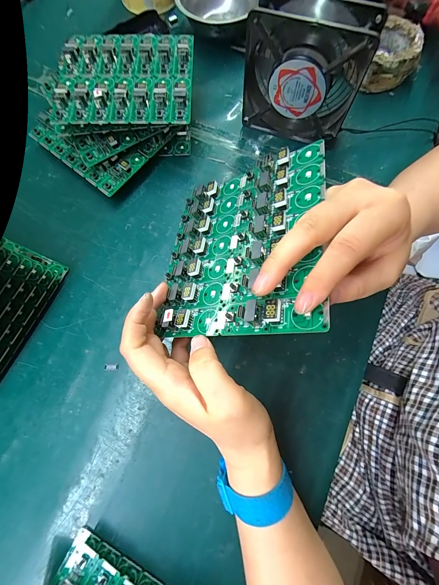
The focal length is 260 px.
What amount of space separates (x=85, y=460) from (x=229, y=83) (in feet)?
1.589

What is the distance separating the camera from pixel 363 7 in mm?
227

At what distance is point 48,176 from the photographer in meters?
0.332

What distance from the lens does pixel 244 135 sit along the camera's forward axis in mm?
343

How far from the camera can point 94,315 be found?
28.6 centimetres

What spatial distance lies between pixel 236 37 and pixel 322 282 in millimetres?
410

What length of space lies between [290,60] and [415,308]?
353 millimetres

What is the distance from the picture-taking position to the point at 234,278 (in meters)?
0.187

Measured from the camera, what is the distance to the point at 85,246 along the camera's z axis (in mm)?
307

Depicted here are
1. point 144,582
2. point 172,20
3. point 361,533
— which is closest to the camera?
point 144,582

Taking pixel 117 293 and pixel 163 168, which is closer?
pixel 117 293

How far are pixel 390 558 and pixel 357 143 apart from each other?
0.491m

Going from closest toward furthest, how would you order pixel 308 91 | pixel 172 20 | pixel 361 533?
pixel 308 91
pixel 361 533
pixel 172 20

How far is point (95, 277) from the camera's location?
0.297 meters

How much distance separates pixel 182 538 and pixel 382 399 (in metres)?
0.261

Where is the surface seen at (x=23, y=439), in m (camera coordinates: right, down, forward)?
(-0.192, 0.144, 0.255)

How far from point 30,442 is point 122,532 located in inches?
4.77

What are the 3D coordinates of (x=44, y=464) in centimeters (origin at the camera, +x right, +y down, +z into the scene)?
(-16.7, 16.5, 24.9)

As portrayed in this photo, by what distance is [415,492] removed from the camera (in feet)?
0.633

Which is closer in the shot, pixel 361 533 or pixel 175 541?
pixel 175 541

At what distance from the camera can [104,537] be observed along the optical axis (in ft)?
0.760

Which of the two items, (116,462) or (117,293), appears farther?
(117,293)

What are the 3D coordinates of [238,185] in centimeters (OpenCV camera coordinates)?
(1.7, -9.5, 23.1)
